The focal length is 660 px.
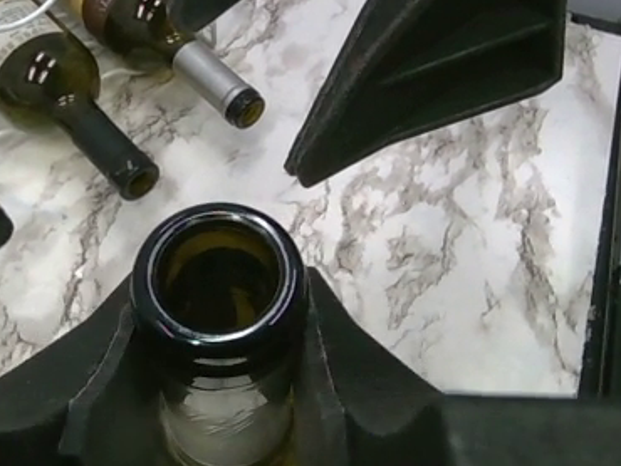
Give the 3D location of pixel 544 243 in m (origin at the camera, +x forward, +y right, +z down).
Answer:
(0.460, 0.158, 0.007)

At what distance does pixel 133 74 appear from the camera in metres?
0.504

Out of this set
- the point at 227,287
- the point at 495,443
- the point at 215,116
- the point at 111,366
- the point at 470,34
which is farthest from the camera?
the point at 215,116

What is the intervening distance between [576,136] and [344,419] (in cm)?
49.5

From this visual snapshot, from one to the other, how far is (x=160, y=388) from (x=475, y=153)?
0.413m

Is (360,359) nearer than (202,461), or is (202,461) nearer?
(360,359)

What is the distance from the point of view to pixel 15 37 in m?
0.405

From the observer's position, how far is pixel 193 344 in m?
0.108

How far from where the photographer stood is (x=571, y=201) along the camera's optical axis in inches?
18.90

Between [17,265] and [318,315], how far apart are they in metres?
0.355

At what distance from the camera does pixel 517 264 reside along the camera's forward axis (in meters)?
0.449

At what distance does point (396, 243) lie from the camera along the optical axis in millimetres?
449

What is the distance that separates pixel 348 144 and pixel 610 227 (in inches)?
13.60

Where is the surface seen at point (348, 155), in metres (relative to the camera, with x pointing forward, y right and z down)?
(0.191, 0.011, -0.023)

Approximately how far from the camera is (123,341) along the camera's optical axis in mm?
98

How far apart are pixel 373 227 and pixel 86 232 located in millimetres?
193

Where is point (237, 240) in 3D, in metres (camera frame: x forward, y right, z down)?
(0.127, -0.014, 0.001)

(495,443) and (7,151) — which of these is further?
(7,151)

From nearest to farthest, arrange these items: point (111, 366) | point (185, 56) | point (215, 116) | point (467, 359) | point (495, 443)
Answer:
point (495, 443), point (111, 366), point (467, 359), point (185, 56), point (215, 116)

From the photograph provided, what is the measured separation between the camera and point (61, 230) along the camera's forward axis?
42.9 cm

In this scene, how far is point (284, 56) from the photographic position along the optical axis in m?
0.530

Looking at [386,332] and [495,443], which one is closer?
[495,443]

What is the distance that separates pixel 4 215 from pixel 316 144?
0.250 metres
